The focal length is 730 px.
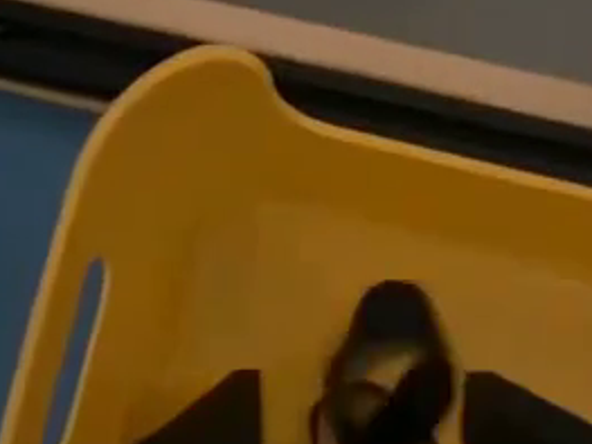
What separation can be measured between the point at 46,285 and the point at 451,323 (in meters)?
0.121

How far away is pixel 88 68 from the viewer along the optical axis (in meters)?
0.227

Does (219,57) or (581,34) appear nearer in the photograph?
(219,57)

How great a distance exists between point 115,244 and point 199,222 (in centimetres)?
4.5

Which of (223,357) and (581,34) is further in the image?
(581,34)

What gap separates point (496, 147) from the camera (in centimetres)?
22.9

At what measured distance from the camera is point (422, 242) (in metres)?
0.219

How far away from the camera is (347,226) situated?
22.1cm

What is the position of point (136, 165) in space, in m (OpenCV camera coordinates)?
(-0.035, -0.012, 0.163)

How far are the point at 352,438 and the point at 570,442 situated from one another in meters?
0.132

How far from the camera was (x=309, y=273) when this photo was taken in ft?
0.716

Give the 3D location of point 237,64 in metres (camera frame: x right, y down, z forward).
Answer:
(-0.012, -0.033, 0.156)

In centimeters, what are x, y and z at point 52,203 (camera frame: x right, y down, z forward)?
(-7.5, -0.5, 22.9)

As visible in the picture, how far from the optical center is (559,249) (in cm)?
20.3

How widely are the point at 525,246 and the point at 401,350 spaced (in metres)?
0.046

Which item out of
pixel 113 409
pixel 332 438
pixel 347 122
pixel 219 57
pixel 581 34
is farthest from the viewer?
pixel 581 34

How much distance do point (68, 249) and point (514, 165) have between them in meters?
0.141

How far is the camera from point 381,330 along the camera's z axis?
21.1cm

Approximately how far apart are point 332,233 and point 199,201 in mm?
42

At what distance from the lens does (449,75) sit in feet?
0.751

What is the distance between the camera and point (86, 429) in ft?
0.554

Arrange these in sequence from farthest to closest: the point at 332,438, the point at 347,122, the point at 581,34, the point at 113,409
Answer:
1. the point at 581,34
2. the point at 347,122
3. the point at 332,438
4. the point at 113,409

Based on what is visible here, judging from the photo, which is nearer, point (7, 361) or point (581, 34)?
point (7, 361)
